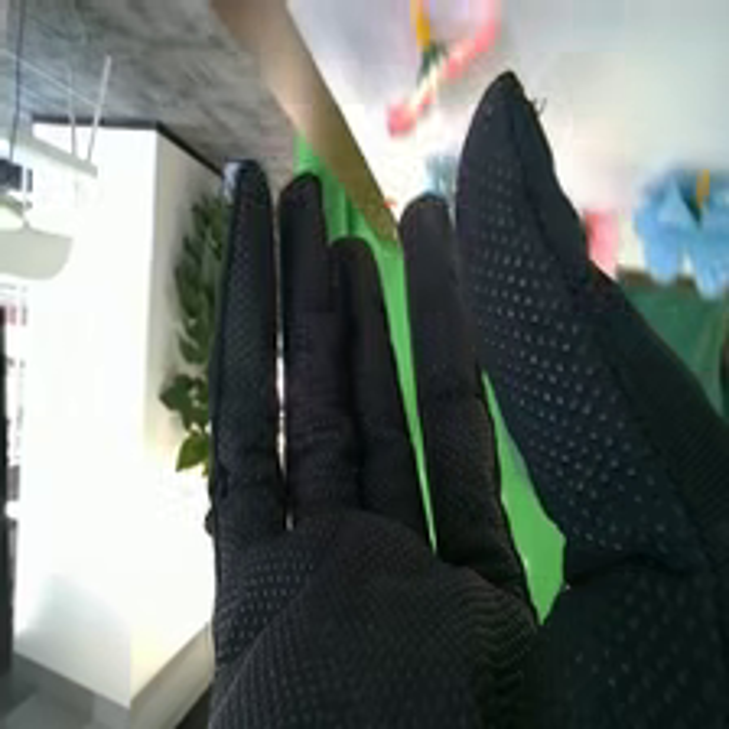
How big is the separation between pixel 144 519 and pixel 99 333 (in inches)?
32.14

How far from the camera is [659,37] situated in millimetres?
113

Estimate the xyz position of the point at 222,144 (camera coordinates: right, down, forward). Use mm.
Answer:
(-1085, -915, 2738)

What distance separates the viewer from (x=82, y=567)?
261.1 cm

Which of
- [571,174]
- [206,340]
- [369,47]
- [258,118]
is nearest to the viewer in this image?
[369,47]

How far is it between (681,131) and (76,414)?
335.3cm

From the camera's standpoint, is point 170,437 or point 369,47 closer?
point 369,47

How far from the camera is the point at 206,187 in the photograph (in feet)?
9.817

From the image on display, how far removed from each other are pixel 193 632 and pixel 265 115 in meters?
2.519

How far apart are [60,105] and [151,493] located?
65.95 inches

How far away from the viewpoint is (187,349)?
108.21 inches

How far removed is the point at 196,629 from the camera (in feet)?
10.597

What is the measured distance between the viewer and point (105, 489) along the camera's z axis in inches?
102.31

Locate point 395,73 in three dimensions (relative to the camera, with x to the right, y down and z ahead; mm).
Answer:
(11, -67, 151)

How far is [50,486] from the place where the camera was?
2.655 metres

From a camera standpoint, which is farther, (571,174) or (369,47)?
(571,174)

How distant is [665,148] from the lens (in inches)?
6.24
